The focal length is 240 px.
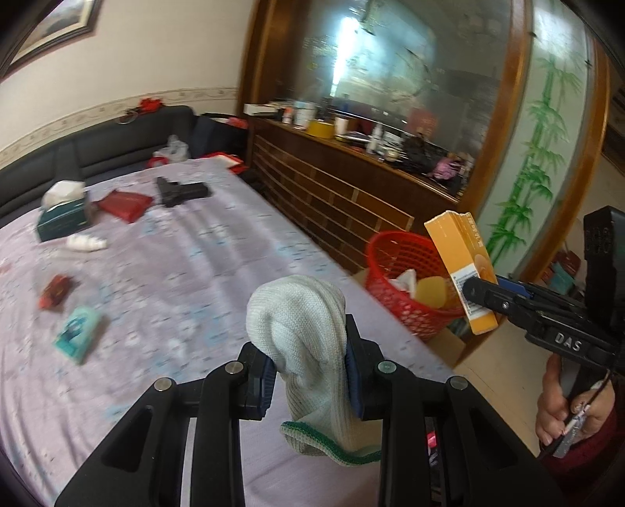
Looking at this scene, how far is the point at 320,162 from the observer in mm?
816

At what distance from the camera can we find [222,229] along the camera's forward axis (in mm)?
398

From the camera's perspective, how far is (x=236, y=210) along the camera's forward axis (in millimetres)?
452

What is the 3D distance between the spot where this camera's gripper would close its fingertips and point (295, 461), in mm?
149

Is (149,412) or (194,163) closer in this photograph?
(149,412)

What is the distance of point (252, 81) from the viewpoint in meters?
1.117

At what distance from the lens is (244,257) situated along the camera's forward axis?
354 millimetres

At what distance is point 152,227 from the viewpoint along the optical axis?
36.7cm

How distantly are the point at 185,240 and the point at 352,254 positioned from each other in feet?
2.054

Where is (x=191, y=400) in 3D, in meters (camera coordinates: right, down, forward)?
(-0.040, 0.047, 0.063)

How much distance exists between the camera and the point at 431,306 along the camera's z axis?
0.388 meters

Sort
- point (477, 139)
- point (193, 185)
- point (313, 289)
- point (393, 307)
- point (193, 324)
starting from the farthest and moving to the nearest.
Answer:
point (477, 139) → point (193, 185) → point (393, 307) → point (193, 324) → point (313, 289)

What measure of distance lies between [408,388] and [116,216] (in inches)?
21.52

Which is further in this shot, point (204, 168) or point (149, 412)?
point (204, 168)

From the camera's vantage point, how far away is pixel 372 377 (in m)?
0.074

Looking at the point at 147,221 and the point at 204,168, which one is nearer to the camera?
the point at 147,221

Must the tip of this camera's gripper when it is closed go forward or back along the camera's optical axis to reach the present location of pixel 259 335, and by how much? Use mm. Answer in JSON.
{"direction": "back", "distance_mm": 44}

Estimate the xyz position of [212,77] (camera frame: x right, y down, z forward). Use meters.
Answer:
(-0.708, -1.310, 1.237)

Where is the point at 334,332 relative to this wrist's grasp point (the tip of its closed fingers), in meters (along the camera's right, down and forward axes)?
(0.009, -0.006, -0.040)

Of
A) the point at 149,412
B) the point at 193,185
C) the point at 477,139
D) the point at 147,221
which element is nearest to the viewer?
the point at 149,412

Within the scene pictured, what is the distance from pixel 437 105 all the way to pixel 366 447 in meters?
0.860

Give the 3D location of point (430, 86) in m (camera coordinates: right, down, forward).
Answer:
(0.393, -0.571, 0.564)

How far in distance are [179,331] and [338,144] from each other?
70.9 cm

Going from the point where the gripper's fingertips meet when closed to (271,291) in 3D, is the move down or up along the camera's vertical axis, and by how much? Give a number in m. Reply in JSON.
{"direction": "up", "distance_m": 0.022}

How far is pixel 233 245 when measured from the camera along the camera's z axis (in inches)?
14.57

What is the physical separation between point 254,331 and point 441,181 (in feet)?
2.249

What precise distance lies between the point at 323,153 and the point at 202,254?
0.618 meters
